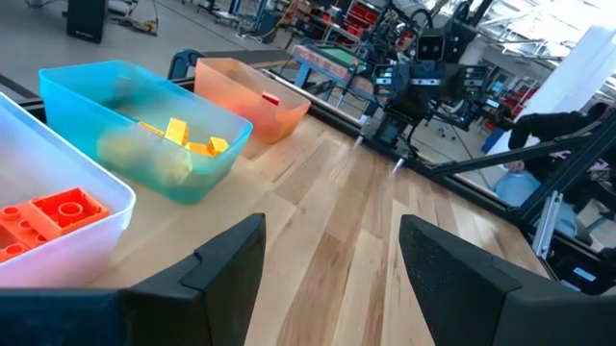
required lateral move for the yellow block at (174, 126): left
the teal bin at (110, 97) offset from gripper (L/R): 0.261 meters to the left
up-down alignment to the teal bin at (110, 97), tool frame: 0.016 meters up
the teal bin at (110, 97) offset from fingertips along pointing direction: 0.299 meters
